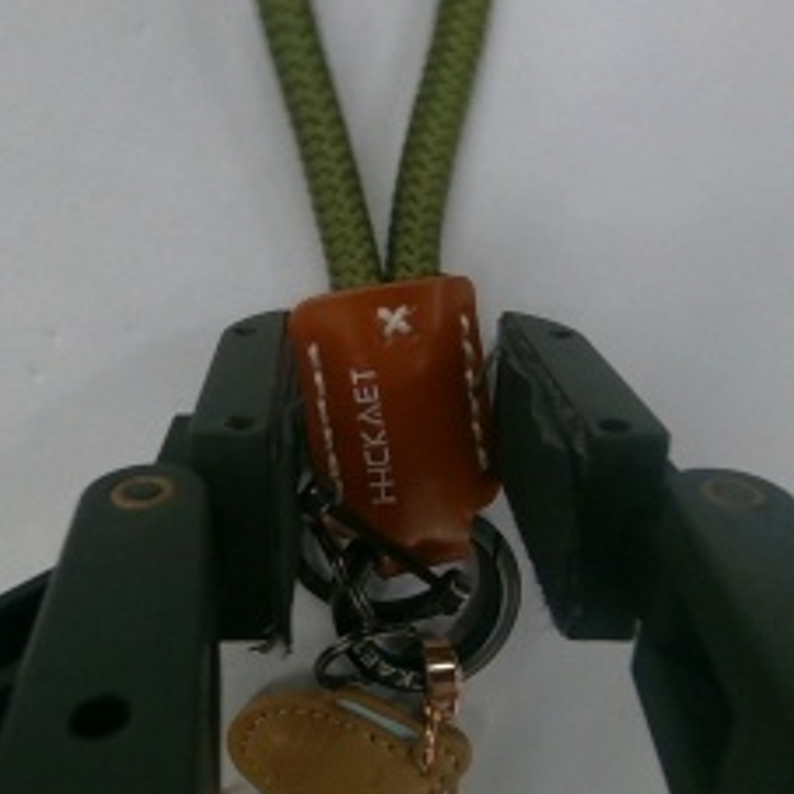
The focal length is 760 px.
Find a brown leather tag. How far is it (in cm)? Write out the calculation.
Position in the image: (390, 348)
Edges: (379, 288), (417, 555)
Apparent size = sqrt((417 - 379)^2 + (555 - 288)^2) = 270 px
True size ≈ 3.3 cm
Distance = focal length * true size / apparent size = 760 * 3.3 / 270 = 9.3 cm
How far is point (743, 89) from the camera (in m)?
0.106
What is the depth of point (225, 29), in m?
0.103
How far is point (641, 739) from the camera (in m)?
0.118
